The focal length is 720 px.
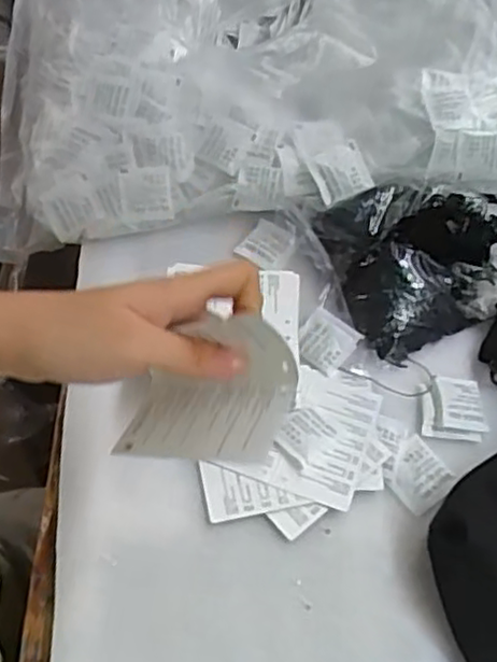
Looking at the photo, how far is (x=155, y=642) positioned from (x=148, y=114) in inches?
14.75

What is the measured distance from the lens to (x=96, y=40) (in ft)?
1.900

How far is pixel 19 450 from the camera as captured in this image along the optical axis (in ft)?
2.459

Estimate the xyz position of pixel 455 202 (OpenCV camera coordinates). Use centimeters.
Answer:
(15.7, -9.7, 54.3)

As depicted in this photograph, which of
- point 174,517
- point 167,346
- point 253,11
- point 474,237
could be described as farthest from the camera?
point 253,11

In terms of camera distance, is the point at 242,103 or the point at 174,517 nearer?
the point at 174,517

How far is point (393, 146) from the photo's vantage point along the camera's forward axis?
0.575 metres

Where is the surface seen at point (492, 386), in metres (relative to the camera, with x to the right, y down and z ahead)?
(0.175, 0.040, 0.522)

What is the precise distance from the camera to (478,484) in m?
0.447

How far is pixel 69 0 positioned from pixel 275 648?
1.782 feet

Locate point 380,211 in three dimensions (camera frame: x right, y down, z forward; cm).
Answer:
(9.9, -9.0, 54.0)

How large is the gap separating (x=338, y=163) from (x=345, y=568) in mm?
297

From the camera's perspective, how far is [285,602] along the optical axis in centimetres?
42.4

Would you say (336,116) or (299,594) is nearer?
(299,594)

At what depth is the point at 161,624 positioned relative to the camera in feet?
1.345

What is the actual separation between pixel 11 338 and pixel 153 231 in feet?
0.862

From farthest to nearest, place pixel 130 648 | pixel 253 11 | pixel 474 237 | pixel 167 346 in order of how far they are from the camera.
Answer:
pixel 253 11
pixel 474 237
pixel 130 648
pixel 167 346

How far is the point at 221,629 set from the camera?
0.411 metres

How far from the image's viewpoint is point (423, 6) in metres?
0.690

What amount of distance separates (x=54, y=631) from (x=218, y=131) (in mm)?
367

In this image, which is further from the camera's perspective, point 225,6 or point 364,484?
point 225,6

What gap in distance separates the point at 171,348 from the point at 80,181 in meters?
0.271

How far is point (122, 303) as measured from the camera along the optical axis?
321 mm
